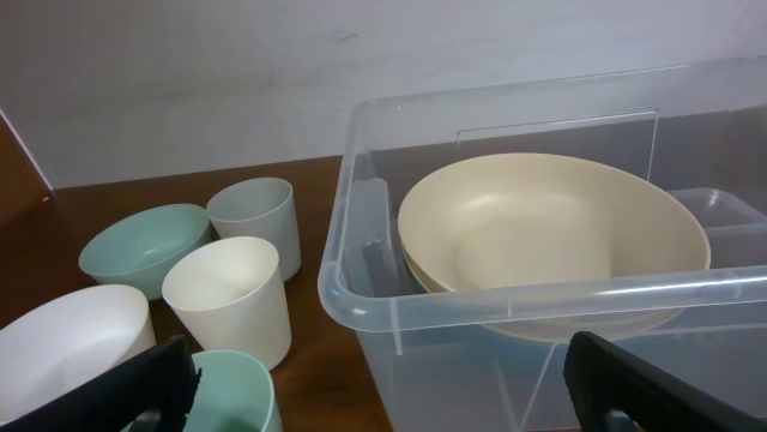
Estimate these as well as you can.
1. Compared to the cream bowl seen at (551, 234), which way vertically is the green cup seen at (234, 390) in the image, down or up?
Down
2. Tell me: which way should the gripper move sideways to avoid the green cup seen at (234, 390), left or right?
Right
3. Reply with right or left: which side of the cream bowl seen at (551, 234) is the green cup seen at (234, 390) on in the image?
Left
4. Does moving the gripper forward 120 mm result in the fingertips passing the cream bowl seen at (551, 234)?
No
